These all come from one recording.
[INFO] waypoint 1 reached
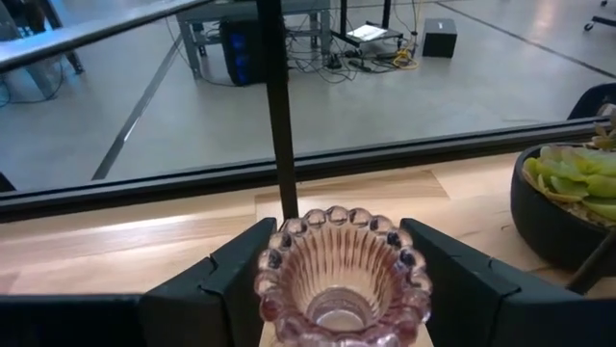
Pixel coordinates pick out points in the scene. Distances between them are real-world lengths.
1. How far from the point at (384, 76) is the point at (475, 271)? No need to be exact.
2822 mm.
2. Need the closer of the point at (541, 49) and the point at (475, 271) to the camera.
The point at (475, 271).
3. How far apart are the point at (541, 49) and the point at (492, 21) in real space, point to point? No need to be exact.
723 mm.
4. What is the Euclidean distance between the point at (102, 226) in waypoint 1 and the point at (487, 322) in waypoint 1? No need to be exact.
303 mm.
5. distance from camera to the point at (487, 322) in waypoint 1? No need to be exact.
62 mm.
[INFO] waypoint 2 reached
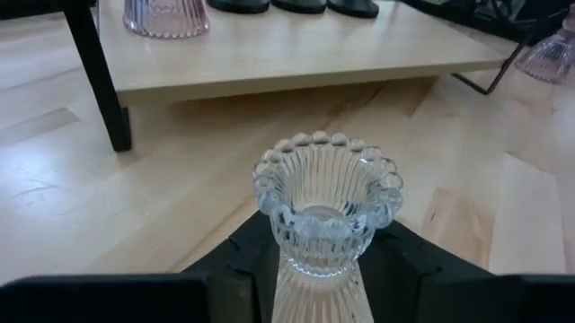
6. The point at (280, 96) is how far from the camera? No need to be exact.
279 mm.
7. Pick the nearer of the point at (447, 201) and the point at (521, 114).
The point at (447, 201).
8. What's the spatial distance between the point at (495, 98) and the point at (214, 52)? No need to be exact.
337 mm.
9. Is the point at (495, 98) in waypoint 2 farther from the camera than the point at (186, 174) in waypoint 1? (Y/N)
Y.
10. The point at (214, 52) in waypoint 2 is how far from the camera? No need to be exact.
227 mm.
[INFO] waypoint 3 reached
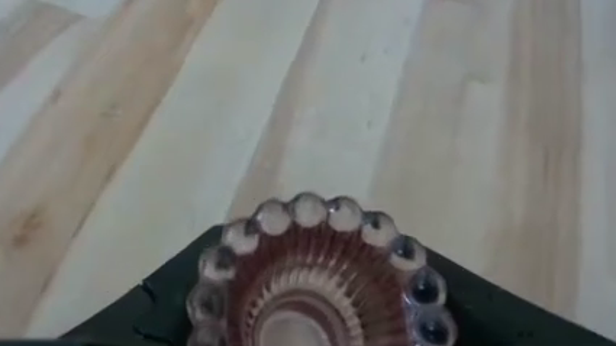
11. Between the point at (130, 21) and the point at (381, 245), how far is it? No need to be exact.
170 mm.
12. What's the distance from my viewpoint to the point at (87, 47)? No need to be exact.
190 mm.
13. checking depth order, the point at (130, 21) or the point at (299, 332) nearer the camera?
The point at (299, 332).
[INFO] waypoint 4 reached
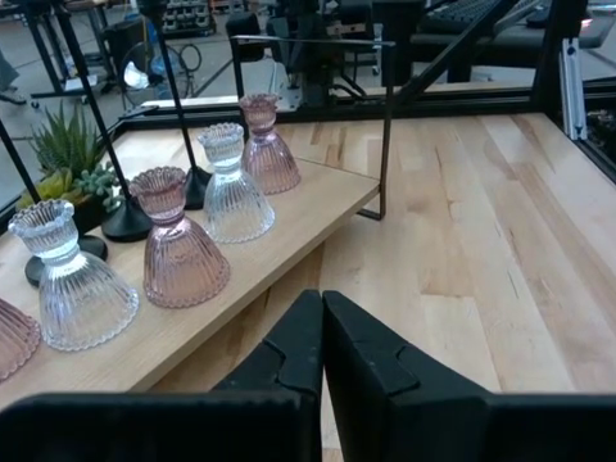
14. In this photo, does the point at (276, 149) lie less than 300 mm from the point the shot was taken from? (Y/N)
N.
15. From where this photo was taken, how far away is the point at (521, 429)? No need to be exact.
37 mm.
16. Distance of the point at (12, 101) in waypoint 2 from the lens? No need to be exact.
214 mm.
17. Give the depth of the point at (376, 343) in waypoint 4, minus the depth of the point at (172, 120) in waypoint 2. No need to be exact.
-153 mm.
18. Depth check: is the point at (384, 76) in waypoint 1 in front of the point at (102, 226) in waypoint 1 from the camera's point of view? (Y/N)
N.
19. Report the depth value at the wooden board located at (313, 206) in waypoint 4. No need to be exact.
421 mm.
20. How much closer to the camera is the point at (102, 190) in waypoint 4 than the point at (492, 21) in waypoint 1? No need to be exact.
3067 mm.
